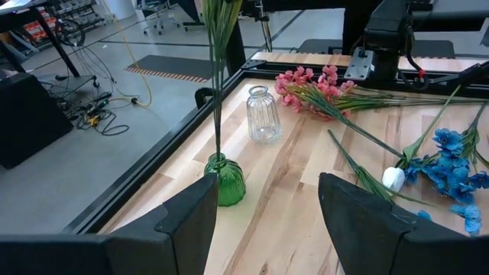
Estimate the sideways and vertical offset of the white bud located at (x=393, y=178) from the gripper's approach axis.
Go 20 centimetres to the right and 12 centimetres down.
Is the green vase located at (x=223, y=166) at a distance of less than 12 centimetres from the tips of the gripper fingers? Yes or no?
no
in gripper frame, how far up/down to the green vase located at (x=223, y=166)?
It's 11 centimetres down in the gripper's frame.
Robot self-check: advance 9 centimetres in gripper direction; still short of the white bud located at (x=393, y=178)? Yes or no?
yes
